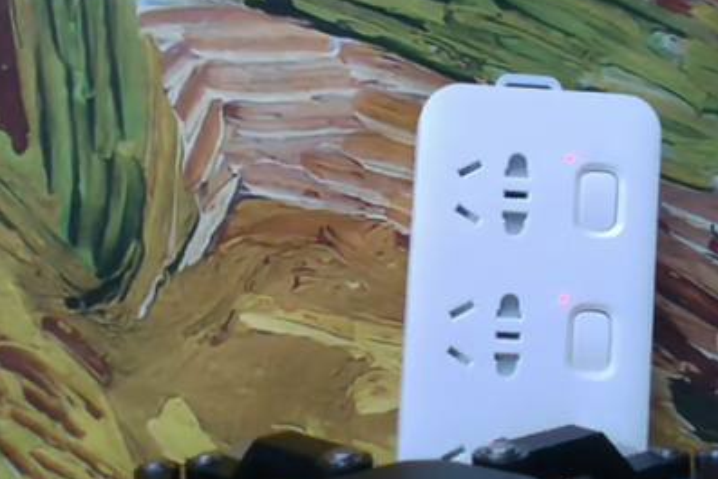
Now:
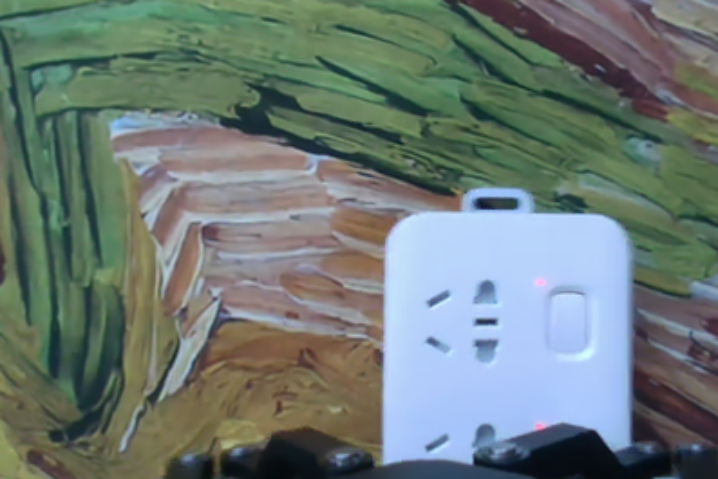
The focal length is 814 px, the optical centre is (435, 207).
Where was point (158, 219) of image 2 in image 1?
[180, 95]
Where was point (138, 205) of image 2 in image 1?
[161, 80]
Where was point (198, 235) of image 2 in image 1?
[219, 112]
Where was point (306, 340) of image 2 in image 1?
[326, 218]
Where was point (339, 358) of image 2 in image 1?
[357, 237]
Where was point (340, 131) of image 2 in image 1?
[364, 14]
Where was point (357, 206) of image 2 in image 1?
[379, 89]
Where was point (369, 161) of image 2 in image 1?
[393, 45]
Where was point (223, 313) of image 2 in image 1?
[242, 190]
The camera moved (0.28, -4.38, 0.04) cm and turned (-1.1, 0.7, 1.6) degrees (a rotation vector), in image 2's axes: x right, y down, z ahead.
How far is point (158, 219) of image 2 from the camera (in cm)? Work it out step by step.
Same point in image 1: (180, 95)
Lens distortion: small
With the camera's turn undone = (180, 95) rotated by (1.1, -0.7, -1.6) degrees = (165, 86)
Disparity in y = 86 - 219 = -133 px
Pixels from centre = 86 - 207 = -121 px
Depth = (focal length * move down - pixels from centre * move ahead) / disparity = (814 * (-4.38) - (-121) * 0.04) / (-133) = (-3565.32 - (-4.84)) / (-133) = -3560.48 / (-133) = 26.8 cm
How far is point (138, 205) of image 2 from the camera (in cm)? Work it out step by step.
Same point in image 1: (161, 80)
Lens distortion: small
With the camera's turn undone = (161, 80) rotated by (1.1, -0.7, -1.6) degrees = (145, 71)
Disparity in y = 71 - 205 = -134 px
Pixels from centre = 71 - 207 = -136 px
Depth = (focal length * move down - pixels from centre * move ahead) / disparity = (814 * (-4.38) - (-136) * 0.04) / (-134) = (-3565.32 - (-5.44)) / (-134) = -3559.88 / (-134) = 26.6 cm
